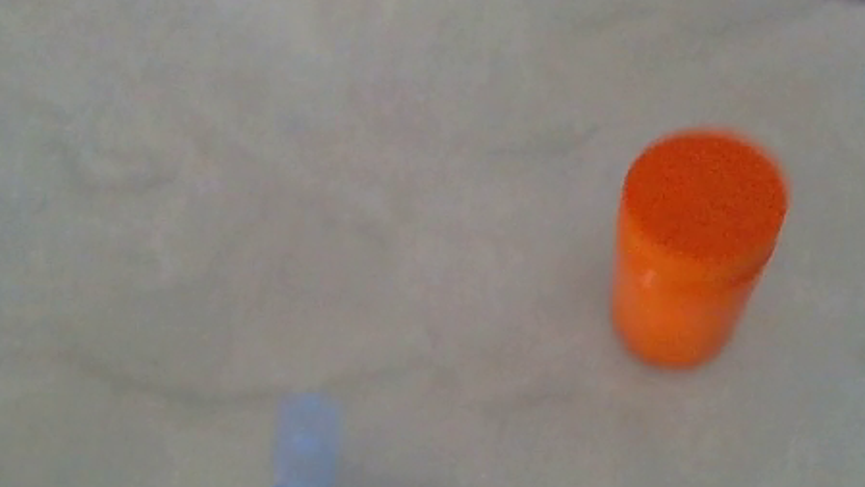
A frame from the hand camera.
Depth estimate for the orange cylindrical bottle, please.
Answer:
23.7 cm
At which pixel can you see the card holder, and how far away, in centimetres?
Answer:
No card holder in view, so I can't say.
